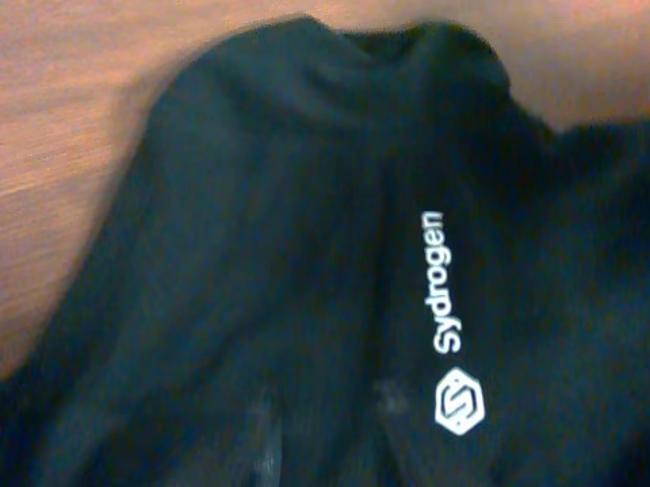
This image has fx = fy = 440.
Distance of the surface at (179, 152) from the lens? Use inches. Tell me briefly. The depth is 8.1in.
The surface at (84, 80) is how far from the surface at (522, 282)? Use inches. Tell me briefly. It comes to 9.3in.
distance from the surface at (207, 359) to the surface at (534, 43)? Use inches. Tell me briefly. That's roughly 10.6in.
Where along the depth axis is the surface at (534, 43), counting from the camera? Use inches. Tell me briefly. Approximately 10.9in.
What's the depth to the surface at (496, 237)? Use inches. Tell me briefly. 8.3in, roughly.
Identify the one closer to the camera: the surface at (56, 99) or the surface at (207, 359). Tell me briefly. The closer one is the surface at (207, 359).
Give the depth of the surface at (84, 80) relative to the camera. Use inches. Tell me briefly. Roughly 8.7in.
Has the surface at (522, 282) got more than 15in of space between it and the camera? nope
